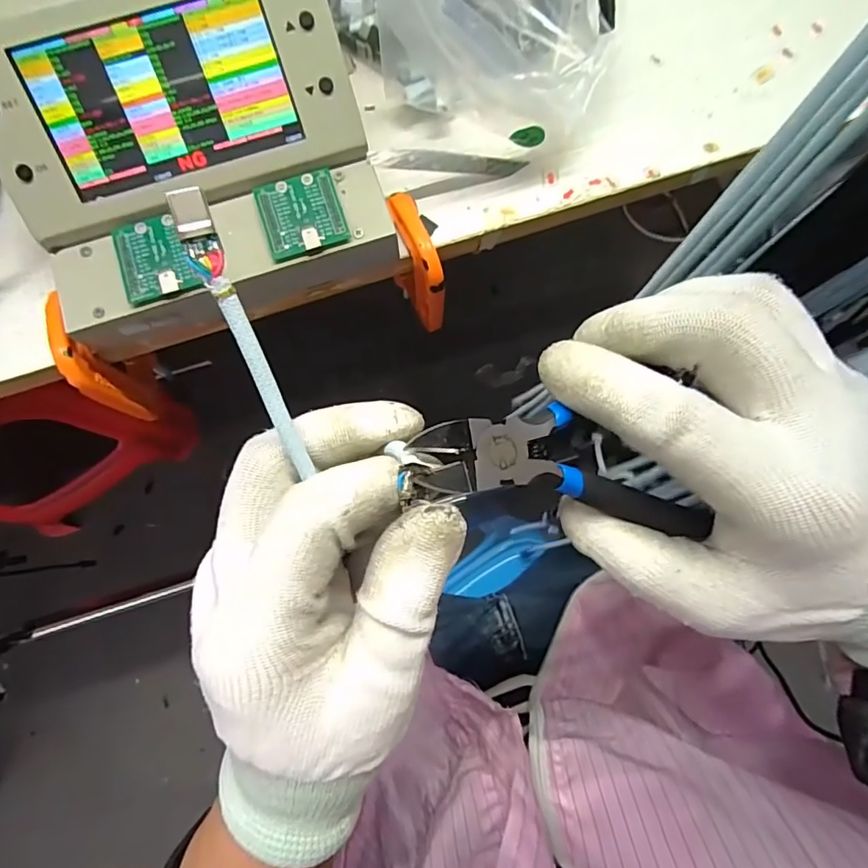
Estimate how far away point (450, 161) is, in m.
0.279
